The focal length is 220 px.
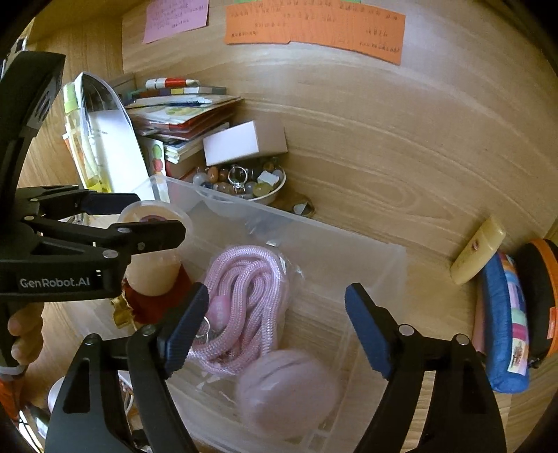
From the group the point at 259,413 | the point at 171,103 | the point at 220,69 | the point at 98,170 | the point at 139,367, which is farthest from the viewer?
the point at 98,170

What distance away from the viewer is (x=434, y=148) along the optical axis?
177 mm

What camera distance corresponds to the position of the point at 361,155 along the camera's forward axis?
0.225 m

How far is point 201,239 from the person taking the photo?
0.238 m

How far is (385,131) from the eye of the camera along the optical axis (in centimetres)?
19.4

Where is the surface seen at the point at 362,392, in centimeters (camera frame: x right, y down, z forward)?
(7.3, 13.5, 13.1)

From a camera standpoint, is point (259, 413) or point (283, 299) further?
point (283, 299)

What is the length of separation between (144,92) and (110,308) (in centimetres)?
29.2

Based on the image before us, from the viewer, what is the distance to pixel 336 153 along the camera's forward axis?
0.777 ft

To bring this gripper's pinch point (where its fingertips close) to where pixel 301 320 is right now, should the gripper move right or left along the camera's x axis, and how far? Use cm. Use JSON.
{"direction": "right", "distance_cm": 2.3}

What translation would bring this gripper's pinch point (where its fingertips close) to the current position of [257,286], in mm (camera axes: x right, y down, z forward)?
(-16, 9, 48)

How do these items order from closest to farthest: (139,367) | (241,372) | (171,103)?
1. (139,367)
2. (241,372)
3. (171,103)

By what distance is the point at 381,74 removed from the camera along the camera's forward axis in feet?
0.512

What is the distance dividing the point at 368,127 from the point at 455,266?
21.5 cm

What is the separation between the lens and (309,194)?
0.935ft

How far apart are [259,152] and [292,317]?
15.8cm

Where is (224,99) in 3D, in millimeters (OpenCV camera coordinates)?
(-58, -152, 210)

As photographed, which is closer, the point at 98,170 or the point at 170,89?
the point at 170,89

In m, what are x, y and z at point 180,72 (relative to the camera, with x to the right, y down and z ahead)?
(-0.144, -0.240, 0.237)

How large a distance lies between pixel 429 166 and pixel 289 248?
185 mm

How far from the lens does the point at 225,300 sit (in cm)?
16.3

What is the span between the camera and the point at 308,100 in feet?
0.688

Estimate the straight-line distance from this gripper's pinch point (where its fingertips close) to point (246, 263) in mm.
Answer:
67

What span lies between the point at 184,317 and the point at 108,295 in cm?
3.5

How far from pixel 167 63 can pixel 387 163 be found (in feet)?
1.162

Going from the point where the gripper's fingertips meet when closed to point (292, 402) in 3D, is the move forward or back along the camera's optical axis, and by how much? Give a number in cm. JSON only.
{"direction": "back", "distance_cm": 4.2}

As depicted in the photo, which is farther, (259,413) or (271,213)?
(271,213)
